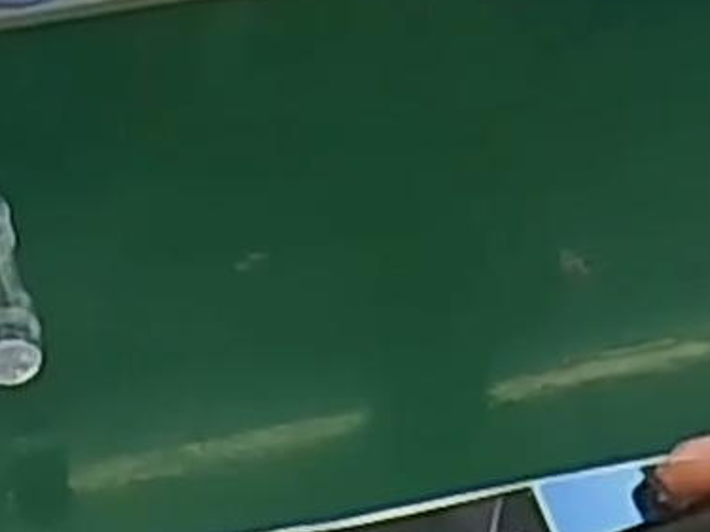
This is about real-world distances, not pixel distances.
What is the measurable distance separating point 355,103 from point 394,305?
102 mm

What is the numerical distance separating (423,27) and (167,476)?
27.4 cm

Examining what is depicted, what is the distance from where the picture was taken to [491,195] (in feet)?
2.353

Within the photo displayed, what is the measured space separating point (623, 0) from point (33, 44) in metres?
0.282

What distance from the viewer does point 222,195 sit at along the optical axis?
0.706m

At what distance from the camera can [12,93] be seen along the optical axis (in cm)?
65.3

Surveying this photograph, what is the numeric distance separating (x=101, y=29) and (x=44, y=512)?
246 millimetres

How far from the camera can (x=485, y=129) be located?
0.716 meters

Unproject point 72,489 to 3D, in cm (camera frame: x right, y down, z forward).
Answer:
(-10.3, 8.2, 52.4)

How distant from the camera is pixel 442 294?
28.46 inches

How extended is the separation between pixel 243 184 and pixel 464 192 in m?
0.108

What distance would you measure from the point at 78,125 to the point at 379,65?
14.9 cm

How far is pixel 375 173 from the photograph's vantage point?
717mm

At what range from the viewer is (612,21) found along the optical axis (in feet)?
2.332

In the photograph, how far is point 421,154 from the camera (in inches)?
28.20

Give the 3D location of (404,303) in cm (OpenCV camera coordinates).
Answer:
(2.4, 1.9, 72.5)

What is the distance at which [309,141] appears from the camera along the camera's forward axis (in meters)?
0.711

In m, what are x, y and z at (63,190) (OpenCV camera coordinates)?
(-0.137, -0.036, 0.677)
